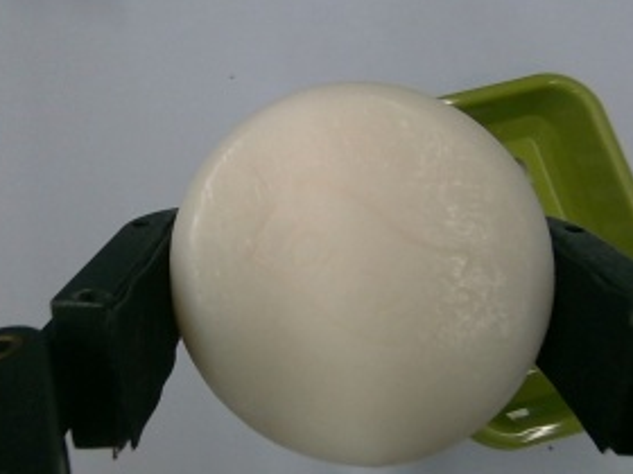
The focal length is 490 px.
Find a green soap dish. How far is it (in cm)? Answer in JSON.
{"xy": [539, 111], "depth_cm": 20.6}
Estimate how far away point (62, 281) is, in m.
0.21
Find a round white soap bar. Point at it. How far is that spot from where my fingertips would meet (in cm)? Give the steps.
Where the fingertips would meet: pixel (338, 231), depth: about 11.2 cm
Round white soap bar: pixel (362, 260), depth: about 7.2 cm
Ahead = object depth - fingertip depth = 7.2 - 11.2 = -4.0 cm
Right of the fingertips: about 0.0 cm
Down from the fingertips: about 0.2 cm
Distance = sqrt(ahead^2 + right^2 + down^2) = sqrt((-4.0)^2 + 0.0^2 + 0.2^2) = 4.0 cm
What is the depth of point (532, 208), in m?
0.07
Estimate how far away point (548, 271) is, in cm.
7.5
